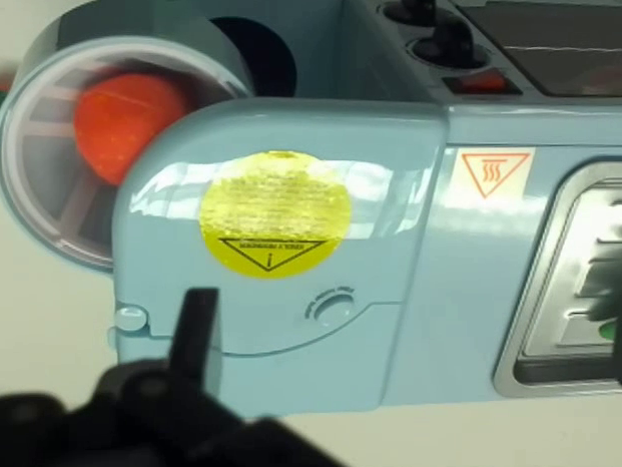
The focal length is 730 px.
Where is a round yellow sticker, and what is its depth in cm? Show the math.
Pixel: (275, 199)
Edges: (199, 214), (351, 214)
Size in the image = 351 − 199 = 152 px
Actual size ≈ 6.5 cm
Depth = focal length × actual size ÷ size in the image = 730 × 6.5 ÷ 152 = 31.2 cm
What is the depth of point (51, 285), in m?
0.57
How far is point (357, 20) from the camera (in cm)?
41.0
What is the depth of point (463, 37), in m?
0.34
